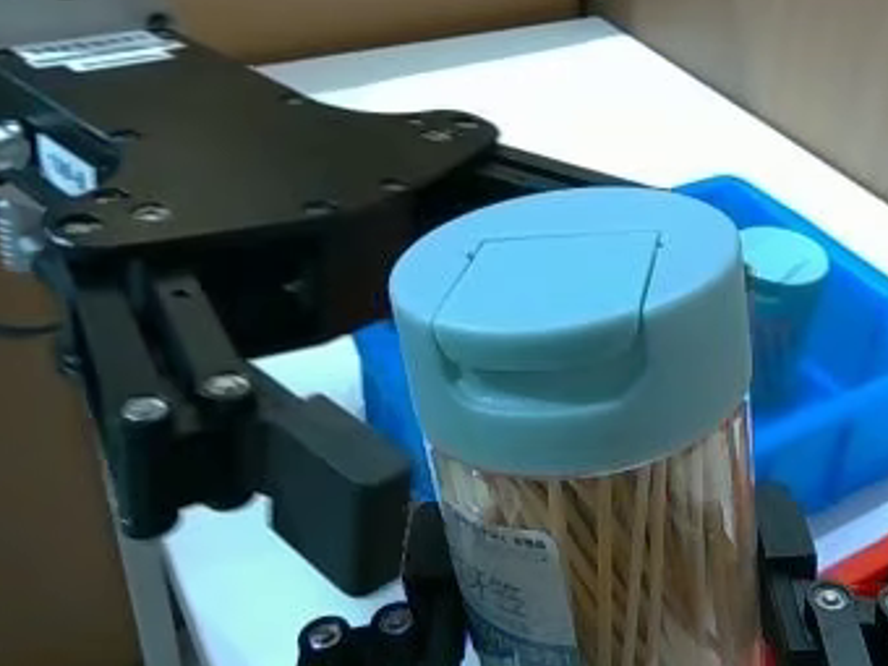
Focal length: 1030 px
the lid seen at (x=573, y=325) aperture needed (centimeters): 4.4
